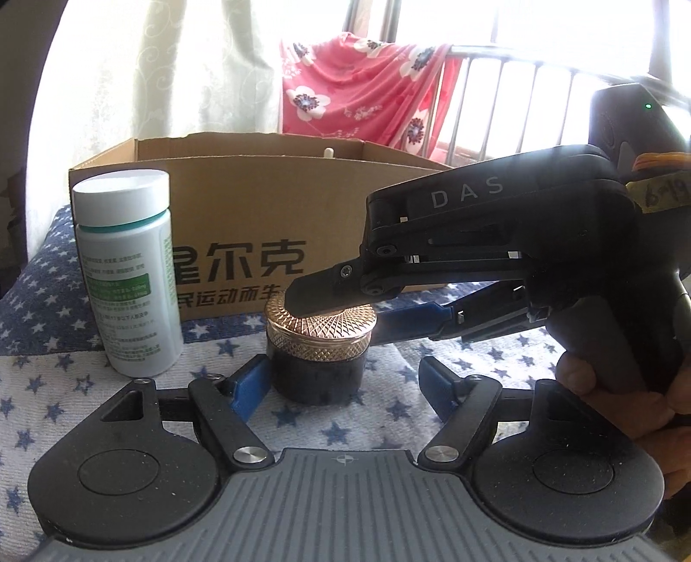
Input: If I'm looking through this camera, how far away is the point at (242, 196)?
Output: That's 16.6 cm.
Input: Of the small dark jar at (317, 346) and the point at (446, 358), which sits deeper in the scene?
Output: It would be the point at (446, 358).
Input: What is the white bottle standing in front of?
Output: The white bottle is standing in front of the cardboard box.
Input: Given the cardboard box at (268, 207) and the upright white pill bottle at (127, 273), return the one farther from the camera.
Output: The cardboard box is farther.
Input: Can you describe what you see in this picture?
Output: A hand-held black gripper marked DAS is reaching towards a small dark jar on star-patterned fabric, with a white bottle, a cardboard box and a pink floral cloth nearby, and part of another black gripper in the foreground.
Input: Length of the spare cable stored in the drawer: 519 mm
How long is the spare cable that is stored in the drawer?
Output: The spare cable is 519 mm long.
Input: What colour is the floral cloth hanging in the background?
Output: The floral cloth is pinkish red with white flowers.
